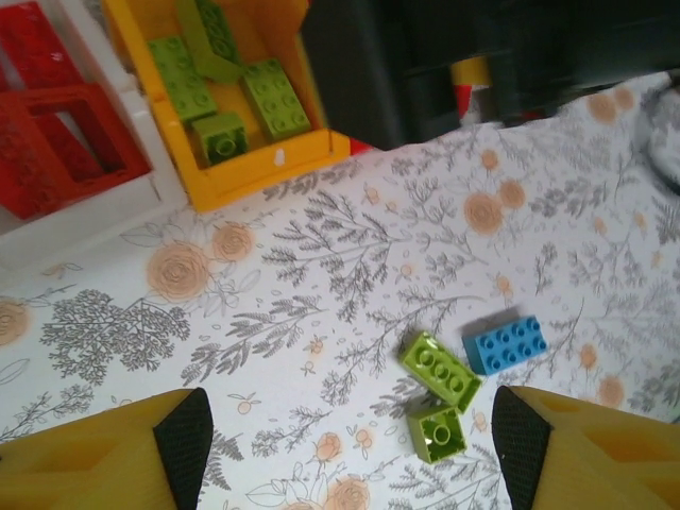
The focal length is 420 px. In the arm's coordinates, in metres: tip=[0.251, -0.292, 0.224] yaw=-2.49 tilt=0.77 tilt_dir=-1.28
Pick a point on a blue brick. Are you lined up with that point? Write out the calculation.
Blue brick: pixel (508, 345)
Going straight down, the gripper lands at: (254, 380)
Gap right in the image ≈ 0.196 m
Gap up in the image ≈ 0.021 m
Image right, in the arm's axes = (cos(yaw), sin(yaw)) = (cos(-2.49), sin(-2.49)) = (-0.795, -0.606)
Image up, in the arm's axes = (-sin(yaw), cos(yaw)) = (0.606, -0.795)
Move = gap right * image right + gap up * image up = 0.196 * (-0.795, -0.606) + 0.021 * (0.606, -0.795) = (-0.143, -0.135) m
Target = tip + move = (0.251, -0.292) + (-0.143, -0.135) = (0.108, -0.427) m
Length of the move = sqrt((-0.143)^2 + (-0.135)^2) = 0.197 m
Lined up (within 0.02 m)? 0.197 >= 0.02, so no
